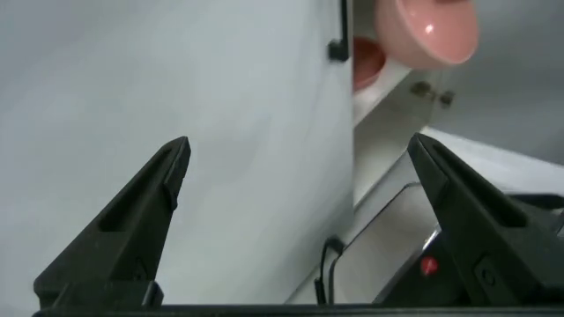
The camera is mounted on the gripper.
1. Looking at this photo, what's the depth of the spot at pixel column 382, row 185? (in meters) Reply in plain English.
Somewhere near 0.849 meters.
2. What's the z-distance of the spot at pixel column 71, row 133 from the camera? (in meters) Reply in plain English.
I'd say 0.160 meters.
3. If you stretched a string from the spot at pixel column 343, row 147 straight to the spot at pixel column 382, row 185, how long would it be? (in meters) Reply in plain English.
0.471 meters or so.
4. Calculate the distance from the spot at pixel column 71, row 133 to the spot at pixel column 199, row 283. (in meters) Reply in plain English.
About 0.224 meters apart.
